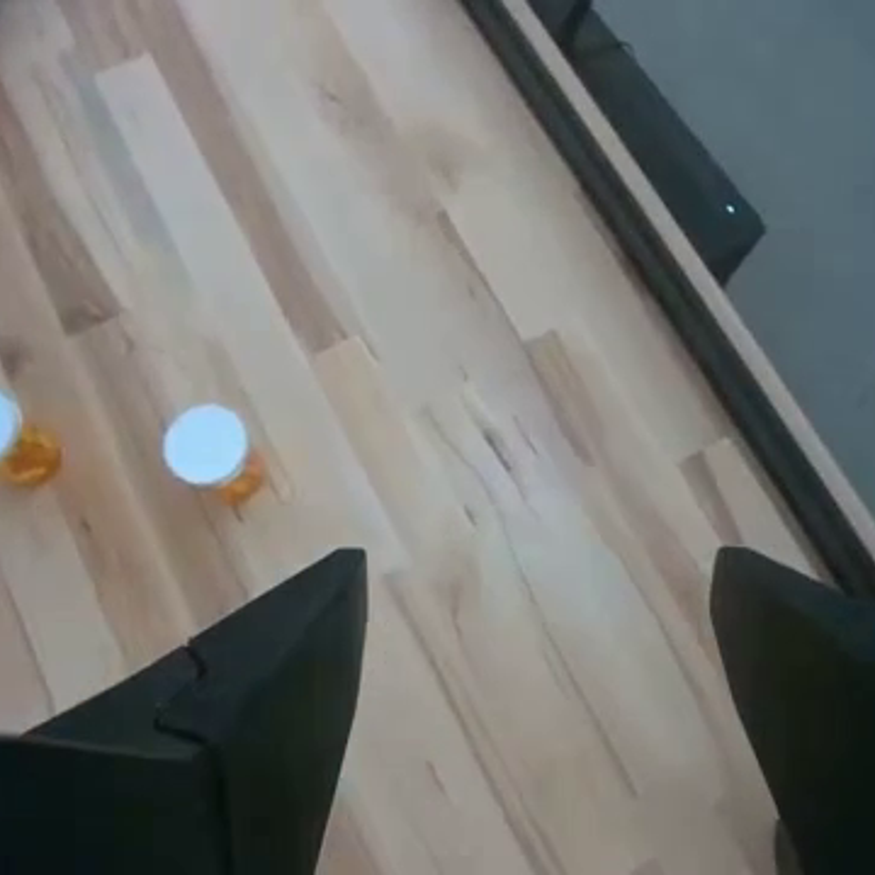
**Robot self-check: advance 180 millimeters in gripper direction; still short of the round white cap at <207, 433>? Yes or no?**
Yes.

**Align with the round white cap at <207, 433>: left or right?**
The round white cap at <207, 433>? left.

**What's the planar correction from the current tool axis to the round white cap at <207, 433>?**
Shift 151 millimeters left and 91 millimeters down.

